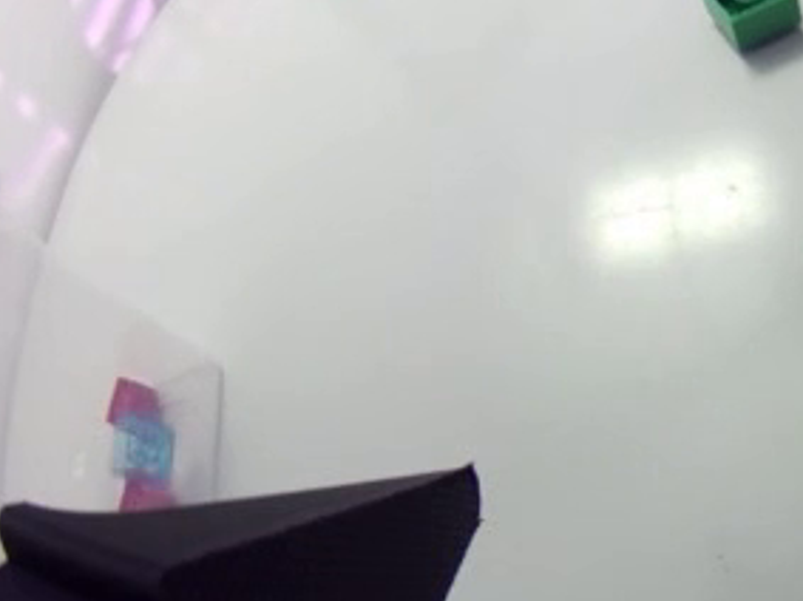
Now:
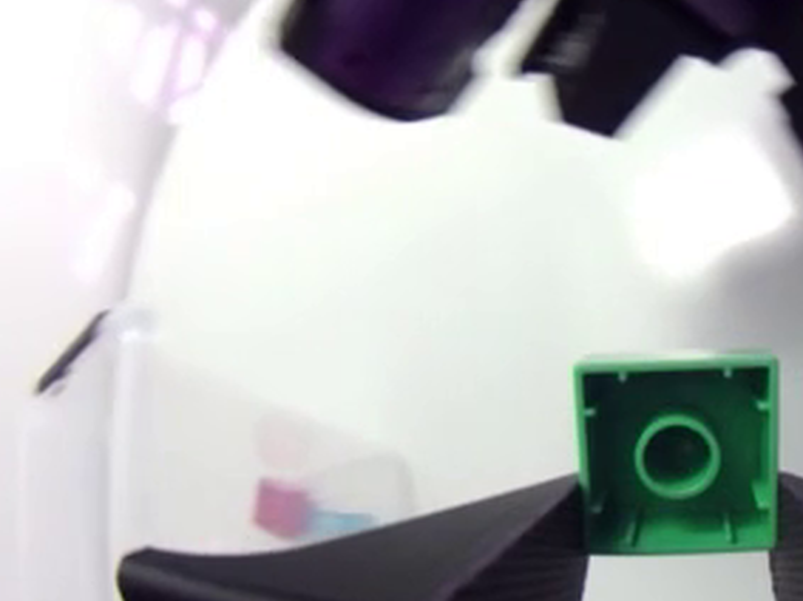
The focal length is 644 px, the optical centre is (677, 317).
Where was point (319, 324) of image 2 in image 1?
[181, 246]
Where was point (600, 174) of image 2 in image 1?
[424, 96]
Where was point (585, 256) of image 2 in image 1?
[395, 172]
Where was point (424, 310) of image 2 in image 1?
[260, 228]
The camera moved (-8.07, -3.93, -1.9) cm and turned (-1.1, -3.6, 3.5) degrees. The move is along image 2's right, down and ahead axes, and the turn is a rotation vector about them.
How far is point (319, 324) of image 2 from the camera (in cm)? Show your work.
In image 1: (181, 246)
Lens distortion: too large to triangulate
Depth by eye ≈ 38.1 cm
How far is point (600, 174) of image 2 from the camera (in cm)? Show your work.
In image 1: (424, 96)
Lens distortion: too large to triangulate
Depth by eye ≈ 33.3 cm
